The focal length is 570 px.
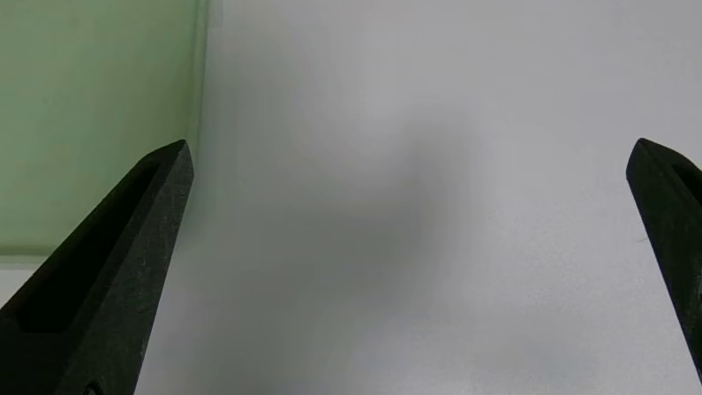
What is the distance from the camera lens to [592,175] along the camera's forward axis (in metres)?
0.24

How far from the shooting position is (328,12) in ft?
0.85

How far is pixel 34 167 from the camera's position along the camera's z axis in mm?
253

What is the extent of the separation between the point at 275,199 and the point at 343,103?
51 millimetres

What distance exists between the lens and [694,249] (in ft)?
0.30

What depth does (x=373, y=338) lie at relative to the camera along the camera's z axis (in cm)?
23.7

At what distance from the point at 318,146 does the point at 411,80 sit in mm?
51

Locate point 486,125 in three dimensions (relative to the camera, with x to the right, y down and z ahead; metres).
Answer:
(0.060, -0.032, 0.249)

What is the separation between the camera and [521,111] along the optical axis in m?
0.25

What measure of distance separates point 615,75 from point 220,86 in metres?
0.18

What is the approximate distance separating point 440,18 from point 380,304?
0.426 feet

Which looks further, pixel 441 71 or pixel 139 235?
pixel 441 71

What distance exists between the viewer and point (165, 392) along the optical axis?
0.24 meters

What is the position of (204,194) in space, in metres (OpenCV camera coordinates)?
(-0.063, -0.001, 0.250)

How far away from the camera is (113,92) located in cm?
25.7

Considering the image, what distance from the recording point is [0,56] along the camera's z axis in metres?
0.26

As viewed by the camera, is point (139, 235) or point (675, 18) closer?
point (139, 235)

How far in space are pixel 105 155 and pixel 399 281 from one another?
5.50 inches

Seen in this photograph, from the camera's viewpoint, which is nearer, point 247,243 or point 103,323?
point 103,323

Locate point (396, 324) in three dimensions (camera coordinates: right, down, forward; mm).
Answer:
(19, 52, 238)

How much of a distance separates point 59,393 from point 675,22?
278 mm
